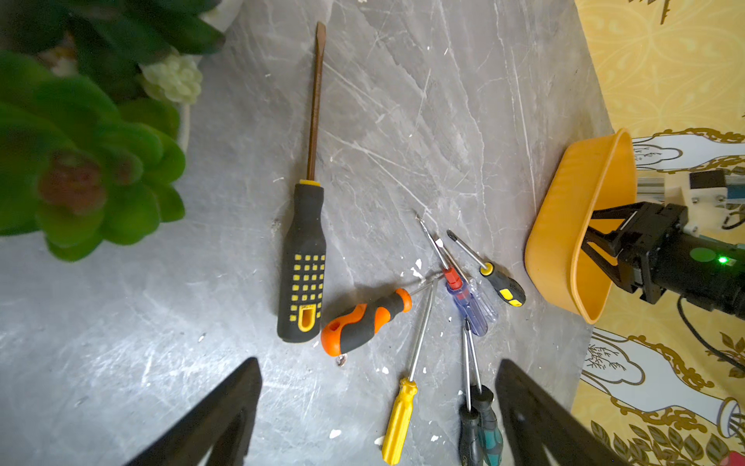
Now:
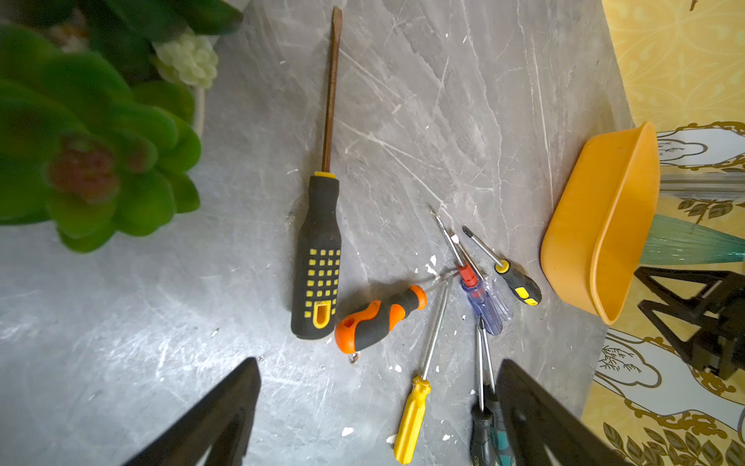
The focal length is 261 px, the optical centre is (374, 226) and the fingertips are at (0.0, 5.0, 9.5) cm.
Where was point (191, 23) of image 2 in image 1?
[175, 45]
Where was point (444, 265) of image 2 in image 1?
[429, 268]
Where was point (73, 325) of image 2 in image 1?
[59, 332]
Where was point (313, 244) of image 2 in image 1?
[298, 249]
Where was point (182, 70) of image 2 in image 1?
[167, 88]
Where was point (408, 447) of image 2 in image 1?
[395, 448]
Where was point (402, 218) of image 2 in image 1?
[387, 223]
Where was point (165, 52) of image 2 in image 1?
[150, 72]
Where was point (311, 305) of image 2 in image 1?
[296, 309]
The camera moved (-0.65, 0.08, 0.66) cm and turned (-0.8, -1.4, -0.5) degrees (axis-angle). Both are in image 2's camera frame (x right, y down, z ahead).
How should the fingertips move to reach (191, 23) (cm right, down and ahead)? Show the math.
Same point in image 1: (175, 45)
Lens distortion: small
Without the rotation = (175, 45) rotated by (0.8, 1.4, 0.5) degrees = (185, 41)
Parallax in y = 41 - 23 = 18 px
Pixels from centre = 41 - 226 = -185 px
Depth = (focal length * move down - pixels from centre * move ahead) / parallax = (261 * 0.08 - (-185) * 0.66) / 18 = (20.88 - (-122.1)) / 18 = 142.98 / 18 = 7.9 cm
Right of the camera ≈ -5.6 cm
Down from the camera ≈ -5.8 cm
Offset = (right, down, depth) - fingertips = (-5.6, -5.8, 7.9) - (0.0, 5.0, 9.5) = (-5.6, -10.8, -1.6) cm
Would closing now pinch that exact spot? no
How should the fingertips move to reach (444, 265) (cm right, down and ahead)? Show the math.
Same point in image 1: (429, 268)
Lens distortion: small
Without the rotation = (429, 268) rotated by (0.8, 1.4, 0.5) degrees = (435, 265)
Parallax in x = 435 - 444 = -9 px, too small to triangulate
Depth ≈ 25.1 cm
Right of the camera ≈ 6.7 cm
Down from the camera ≈ 3.5 cm
Offset = (right, down, depth) - fingertips = (6.7, 3.5, 25.1) - (0.0, 5.0, 9.5) = (6.7, -1.5, 15.6) cm
Would closing now pinch that exact spot? no
